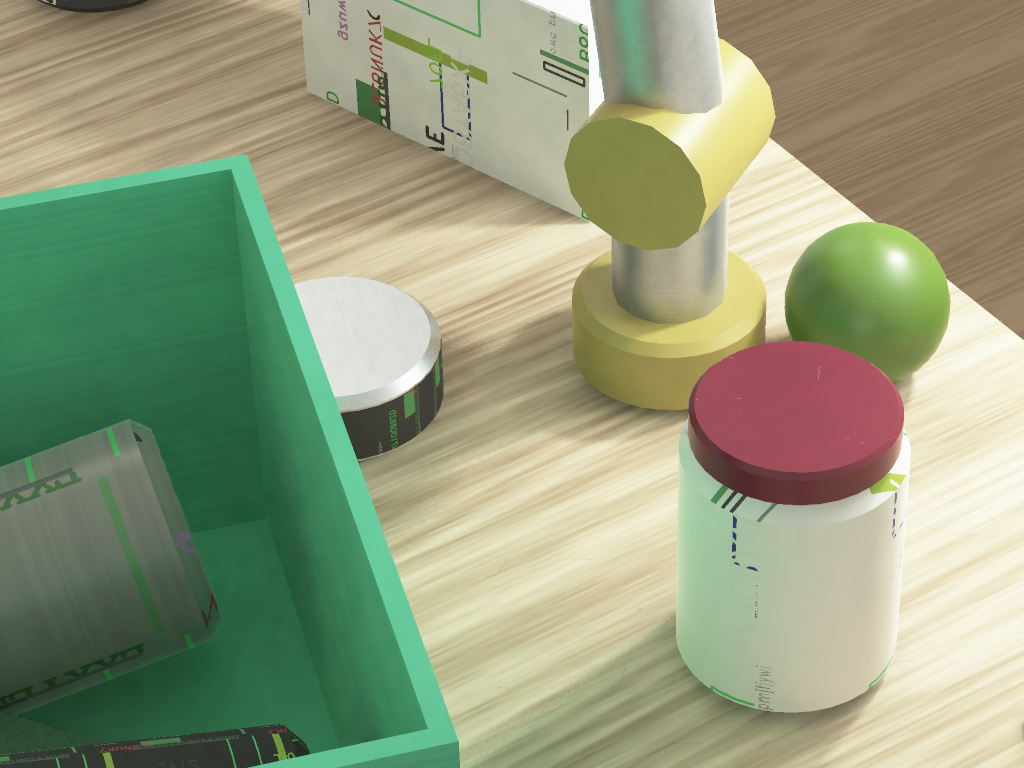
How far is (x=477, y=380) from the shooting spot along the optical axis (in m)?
1.262

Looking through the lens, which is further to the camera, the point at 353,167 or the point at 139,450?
the point at 353,167

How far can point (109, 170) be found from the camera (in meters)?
1.382

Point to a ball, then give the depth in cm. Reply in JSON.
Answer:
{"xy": [870, 296], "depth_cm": 120.7}

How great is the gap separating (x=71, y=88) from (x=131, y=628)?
444mm

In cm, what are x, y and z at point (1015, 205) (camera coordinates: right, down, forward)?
(47.6, -16.9, 290.4)

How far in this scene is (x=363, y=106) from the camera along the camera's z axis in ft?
4.606

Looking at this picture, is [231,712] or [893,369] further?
[893,369]

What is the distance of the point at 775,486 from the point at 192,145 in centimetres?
44.9

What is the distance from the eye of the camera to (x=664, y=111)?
116.6cm

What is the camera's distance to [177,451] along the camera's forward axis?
1.162 m

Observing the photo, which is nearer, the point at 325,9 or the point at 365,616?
the point at 365,616

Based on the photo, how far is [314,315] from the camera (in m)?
1.241

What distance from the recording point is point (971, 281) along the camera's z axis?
110.87 inches

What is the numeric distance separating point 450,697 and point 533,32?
0.320 m

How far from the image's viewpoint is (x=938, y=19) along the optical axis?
3.153 meters

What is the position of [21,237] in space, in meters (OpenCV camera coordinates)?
(-0.173, -0.052, 1.083)

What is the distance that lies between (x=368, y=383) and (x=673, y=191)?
0.143 metres
